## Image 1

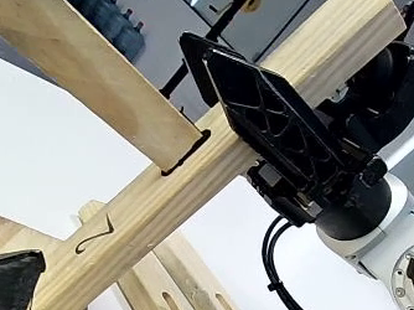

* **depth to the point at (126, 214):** 19.3 cm.
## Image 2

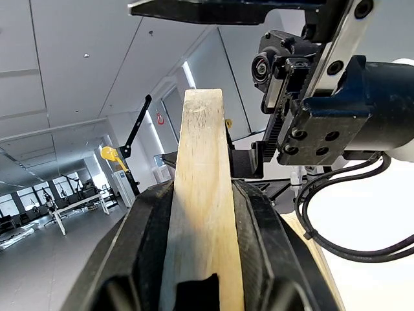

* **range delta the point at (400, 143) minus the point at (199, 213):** 4.6 cm.
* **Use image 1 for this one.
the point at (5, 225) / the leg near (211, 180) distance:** 12.0 cm.
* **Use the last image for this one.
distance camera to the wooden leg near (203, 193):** 8.6 cm.
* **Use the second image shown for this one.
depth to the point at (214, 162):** 9.9 cm.
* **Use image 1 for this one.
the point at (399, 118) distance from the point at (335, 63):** 5.6 cm.
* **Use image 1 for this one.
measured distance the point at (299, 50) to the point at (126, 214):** 11.8 cm.
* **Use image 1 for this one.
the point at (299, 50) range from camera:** 19.5 cm.
